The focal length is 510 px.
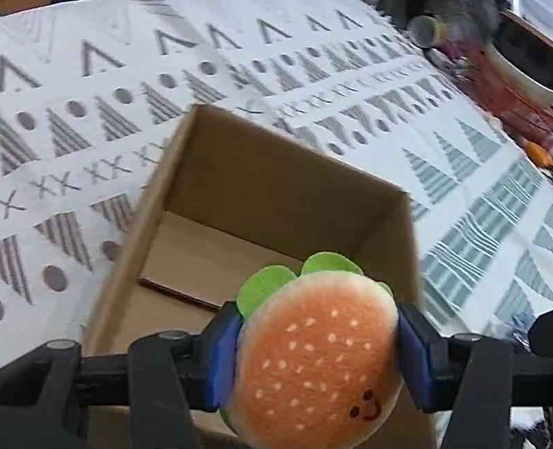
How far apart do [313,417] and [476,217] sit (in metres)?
0.470

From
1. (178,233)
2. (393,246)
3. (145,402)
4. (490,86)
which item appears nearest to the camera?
(145,402)

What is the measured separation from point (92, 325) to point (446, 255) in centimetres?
35.2

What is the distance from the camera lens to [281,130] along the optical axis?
17.29 inches

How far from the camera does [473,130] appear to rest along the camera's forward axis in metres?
0.657

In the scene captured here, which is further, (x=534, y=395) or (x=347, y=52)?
(x=347, y=52)

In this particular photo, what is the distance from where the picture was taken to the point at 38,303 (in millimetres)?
273

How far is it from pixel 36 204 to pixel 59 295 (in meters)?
0.066

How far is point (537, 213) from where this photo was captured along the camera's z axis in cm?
60.5

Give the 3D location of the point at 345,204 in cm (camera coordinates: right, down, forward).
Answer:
(4.5, -1.3, 33.7)

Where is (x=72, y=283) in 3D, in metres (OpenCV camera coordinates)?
(-0.124, 0.037, 0.292)

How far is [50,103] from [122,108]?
0.197 feet

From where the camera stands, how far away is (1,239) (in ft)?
0.928

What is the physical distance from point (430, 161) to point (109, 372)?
0.513 m

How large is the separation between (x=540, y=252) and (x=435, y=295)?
0.733 feet

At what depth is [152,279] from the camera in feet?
1.025

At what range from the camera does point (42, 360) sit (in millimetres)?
90

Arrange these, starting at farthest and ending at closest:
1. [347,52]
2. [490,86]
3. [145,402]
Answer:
[490,86], [347,52], [145,402]

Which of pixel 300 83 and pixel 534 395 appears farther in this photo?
pixel 300 83

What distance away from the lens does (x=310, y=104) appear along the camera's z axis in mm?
522

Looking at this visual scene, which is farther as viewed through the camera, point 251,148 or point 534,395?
point 251,148

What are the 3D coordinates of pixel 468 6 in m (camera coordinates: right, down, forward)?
(0.338, -0.387, 0.804)

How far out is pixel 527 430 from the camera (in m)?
0.347
